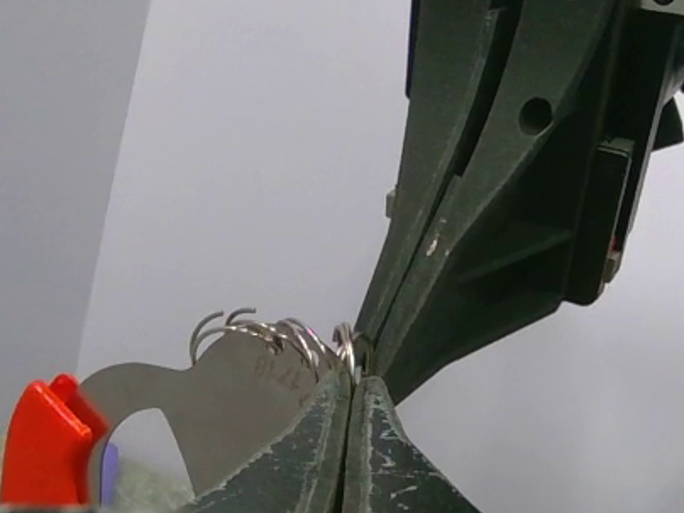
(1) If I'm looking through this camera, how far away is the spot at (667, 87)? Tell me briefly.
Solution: The estimated depth of the spot at (667, 87) from the camera is 8.3 in.
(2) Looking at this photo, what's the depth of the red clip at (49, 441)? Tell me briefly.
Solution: From the lens, the red clip at (49, 441) is about 6.8 in away.
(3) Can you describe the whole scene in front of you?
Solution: Two dark, scuffed gripper jaws come together near the middle of the view, one rising from the bottom and one coming down from the upper right. Beside where they meet is a flat, curved metal piece with several thin metal rings or loops along its top edge. A bright red object sits at the lower left, and the background is a plain pale grey.
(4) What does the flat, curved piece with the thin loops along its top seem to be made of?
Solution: It seems to be made of metal.
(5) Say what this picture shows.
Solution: It shows dark gripper jaws meeting next to a flat, curved metal piece with thin metal loops, with a bright red object at the lower left.
